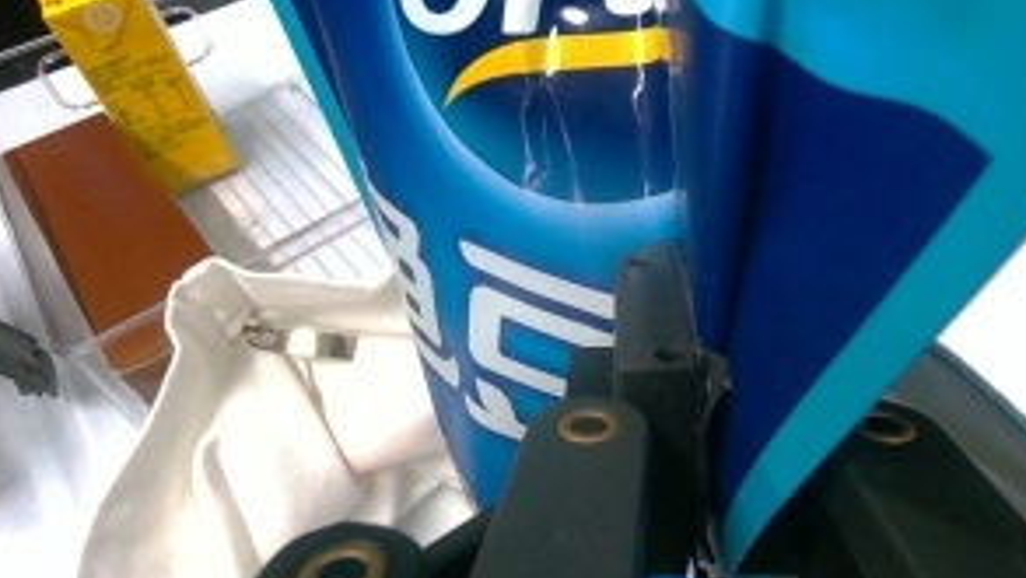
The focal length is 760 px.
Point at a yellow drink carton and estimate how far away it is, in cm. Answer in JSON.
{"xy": [103, 19], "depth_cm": 35.0}
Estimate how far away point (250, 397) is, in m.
0.227
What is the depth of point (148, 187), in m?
0.324
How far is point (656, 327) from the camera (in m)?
0.084
